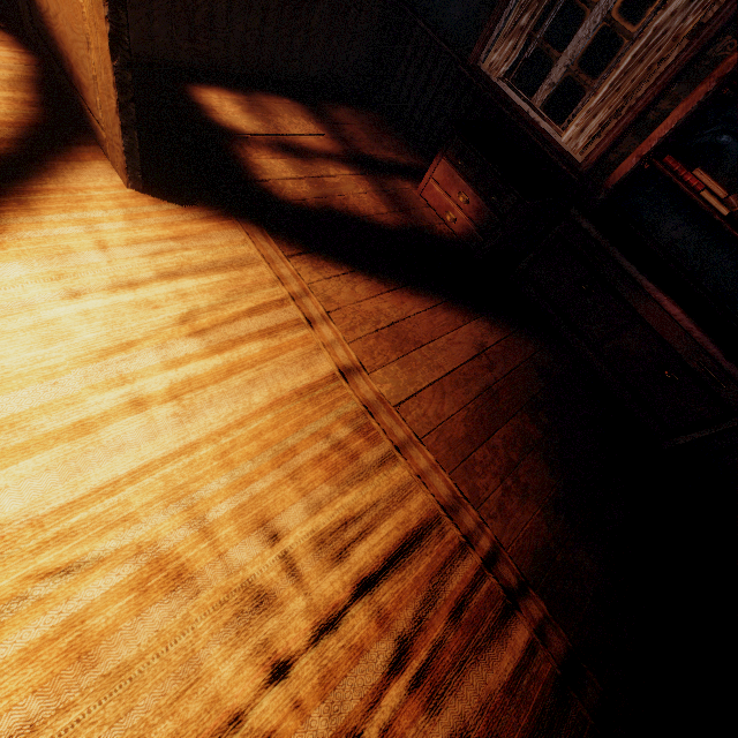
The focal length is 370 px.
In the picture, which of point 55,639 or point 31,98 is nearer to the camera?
point 55,639

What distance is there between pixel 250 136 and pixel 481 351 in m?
2.53

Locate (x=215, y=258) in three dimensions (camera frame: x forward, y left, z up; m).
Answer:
(2.17, 0.91, 0.65)

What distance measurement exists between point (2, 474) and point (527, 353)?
314 centimetres

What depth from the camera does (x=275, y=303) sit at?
86.1 inches

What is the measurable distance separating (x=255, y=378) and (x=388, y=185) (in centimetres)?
251

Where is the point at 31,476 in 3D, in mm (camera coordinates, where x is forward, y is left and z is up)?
(1338, 1223, -391)

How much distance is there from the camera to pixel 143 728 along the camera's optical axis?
1.14 m

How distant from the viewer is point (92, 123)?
2.20 meters

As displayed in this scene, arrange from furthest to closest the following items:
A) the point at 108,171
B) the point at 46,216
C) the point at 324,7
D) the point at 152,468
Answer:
the point at 324,7 → the point at 108,171 → the point at 46,216 → the point at 152,468

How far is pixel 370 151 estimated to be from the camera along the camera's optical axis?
3678 mm

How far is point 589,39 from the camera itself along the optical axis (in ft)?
9.51

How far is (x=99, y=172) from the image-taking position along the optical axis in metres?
2.17

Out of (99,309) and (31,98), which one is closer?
(99,309)

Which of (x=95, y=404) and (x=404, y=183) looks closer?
(x=95, y=404)

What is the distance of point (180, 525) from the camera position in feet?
4.74

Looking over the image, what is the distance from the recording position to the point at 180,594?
52.7 inches

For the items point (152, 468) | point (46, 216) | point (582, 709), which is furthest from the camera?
point (46, 216)

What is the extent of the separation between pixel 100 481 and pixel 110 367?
0.51m

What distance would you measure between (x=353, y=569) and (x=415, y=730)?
0.60 metres

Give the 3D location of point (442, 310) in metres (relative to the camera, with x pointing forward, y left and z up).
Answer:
(2.85, -0.57, 0.45)

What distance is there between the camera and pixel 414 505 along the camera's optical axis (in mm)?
1896

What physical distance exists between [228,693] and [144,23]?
415cm
